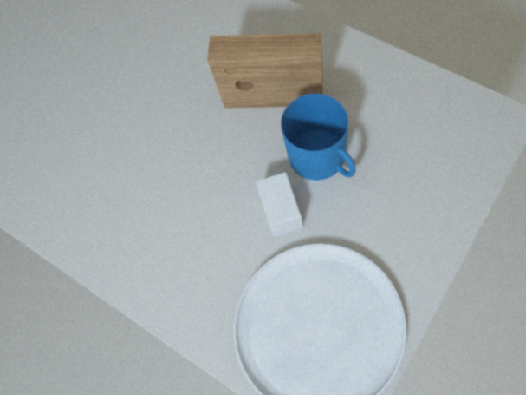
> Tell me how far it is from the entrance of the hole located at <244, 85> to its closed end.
1.7cm
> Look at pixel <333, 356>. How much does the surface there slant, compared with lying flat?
0 degrees
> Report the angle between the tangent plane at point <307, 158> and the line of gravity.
2 degrees
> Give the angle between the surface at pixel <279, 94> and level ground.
90 degrees
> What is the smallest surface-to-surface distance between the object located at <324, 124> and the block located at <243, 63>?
4.4cm
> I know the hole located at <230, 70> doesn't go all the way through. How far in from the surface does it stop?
0.3cm
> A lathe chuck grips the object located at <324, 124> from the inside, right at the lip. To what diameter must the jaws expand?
9.5cm
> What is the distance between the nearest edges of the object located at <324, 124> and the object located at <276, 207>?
2.3cm
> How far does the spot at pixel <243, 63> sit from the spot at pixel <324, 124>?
15.8cm
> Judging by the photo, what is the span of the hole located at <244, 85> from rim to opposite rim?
2.9cm
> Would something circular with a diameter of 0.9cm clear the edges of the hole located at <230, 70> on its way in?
yep
